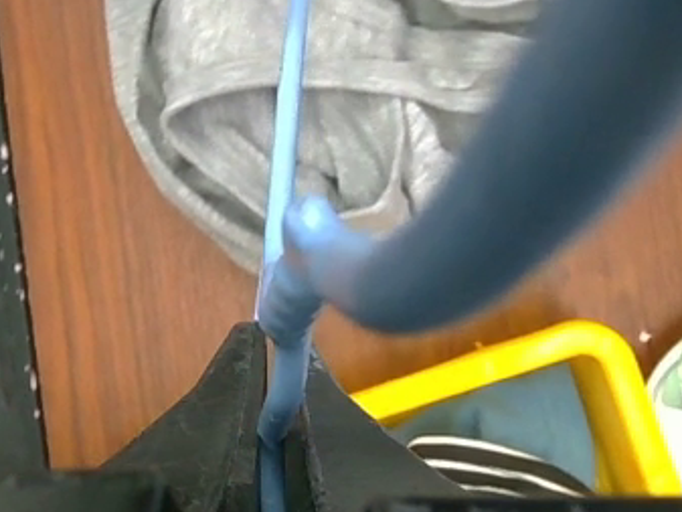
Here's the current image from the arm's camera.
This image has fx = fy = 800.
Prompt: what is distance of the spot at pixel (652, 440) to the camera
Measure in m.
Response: The spot at pixel (652, 440) sits about 0.301 meters away.

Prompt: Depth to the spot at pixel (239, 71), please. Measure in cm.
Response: It's about 29.1 centimeters away.

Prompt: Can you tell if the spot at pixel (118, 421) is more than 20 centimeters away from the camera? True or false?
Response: True.

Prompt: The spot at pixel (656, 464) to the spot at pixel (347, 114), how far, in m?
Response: My estimate is 0.174 meters.

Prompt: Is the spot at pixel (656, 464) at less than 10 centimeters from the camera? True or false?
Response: False.

